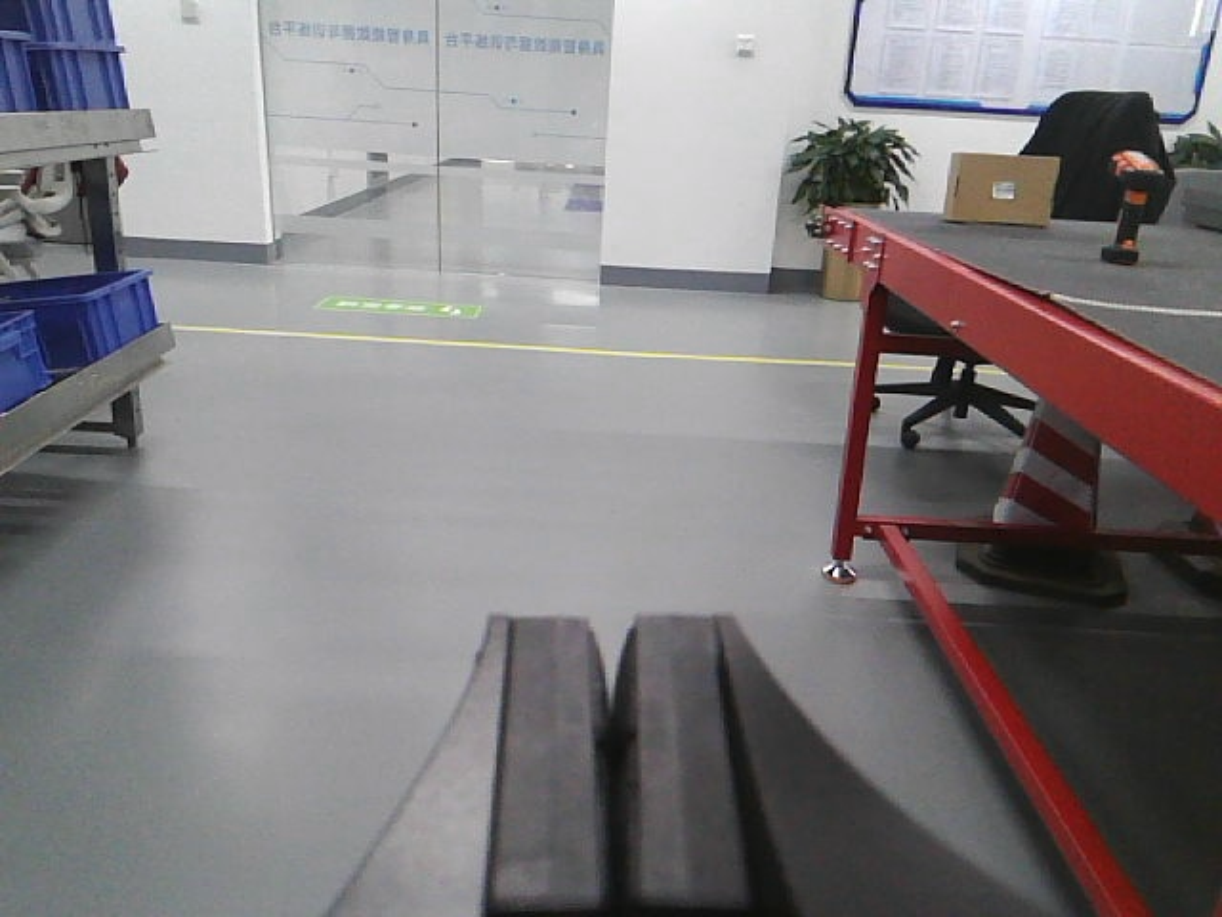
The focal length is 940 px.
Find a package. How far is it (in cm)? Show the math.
Pixel: (990, 190)
Opposite edges: (947, 185), (1052, 191)
Apparent size = √((1052 - 947)² + (191 - 185)²) = 105 px
Real size ≈ 23.3 cm
Distance = focal length · real size / apparent size = 940 · 23.3 / 105 = 208.6 cm
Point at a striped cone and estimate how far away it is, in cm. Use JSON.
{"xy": [1054, 472], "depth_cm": 207.6}
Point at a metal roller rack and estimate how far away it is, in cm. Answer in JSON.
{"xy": [35, 138], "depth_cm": 182.4}
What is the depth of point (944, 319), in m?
1.552
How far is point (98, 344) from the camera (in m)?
2.147
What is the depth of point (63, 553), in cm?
202.3
